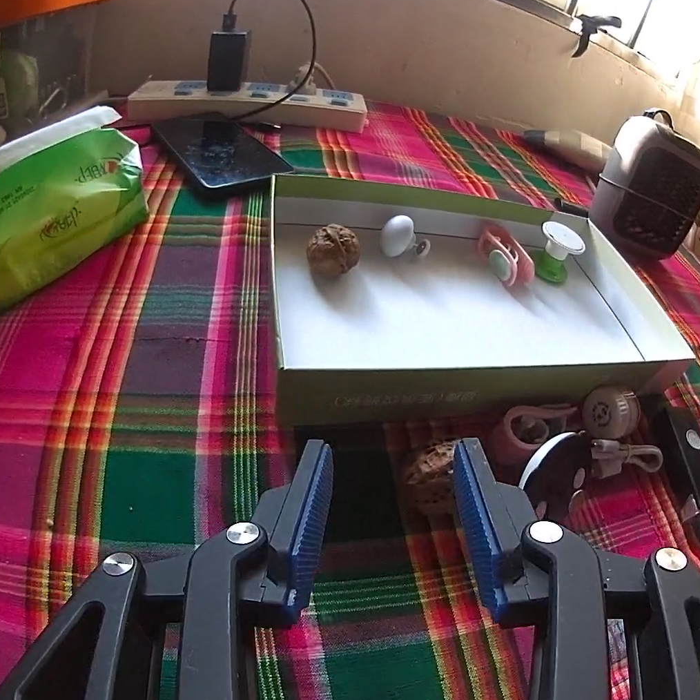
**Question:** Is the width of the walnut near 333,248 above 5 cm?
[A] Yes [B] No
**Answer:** B

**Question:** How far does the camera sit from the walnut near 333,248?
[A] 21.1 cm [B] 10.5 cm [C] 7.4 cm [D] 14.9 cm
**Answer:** A

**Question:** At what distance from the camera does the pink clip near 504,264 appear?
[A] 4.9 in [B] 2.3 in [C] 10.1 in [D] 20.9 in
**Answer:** C

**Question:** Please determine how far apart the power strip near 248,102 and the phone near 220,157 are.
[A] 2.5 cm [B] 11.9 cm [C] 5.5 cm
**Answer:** B

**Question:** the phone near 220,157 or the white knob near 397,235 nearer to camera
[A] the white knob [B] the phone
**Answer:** A

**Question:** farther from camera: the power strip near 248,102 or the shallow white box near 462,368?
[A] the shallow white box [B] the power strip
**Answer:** B

